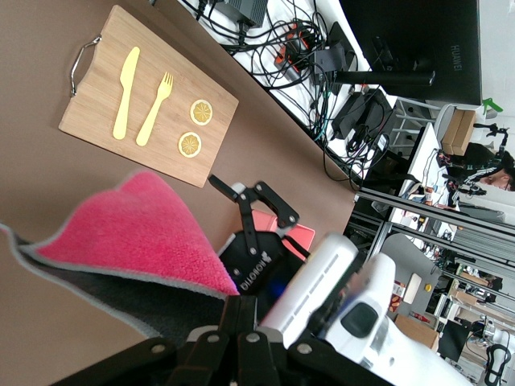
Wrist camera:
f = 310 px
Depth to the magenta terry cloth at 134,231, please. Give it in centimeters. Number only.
20.3

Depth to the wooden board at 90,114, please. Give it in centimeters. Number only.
56.3

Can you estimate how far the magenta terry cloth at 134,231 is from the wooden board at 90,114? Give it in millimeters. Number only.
459

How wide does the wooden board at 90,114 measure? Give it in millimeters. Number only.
336

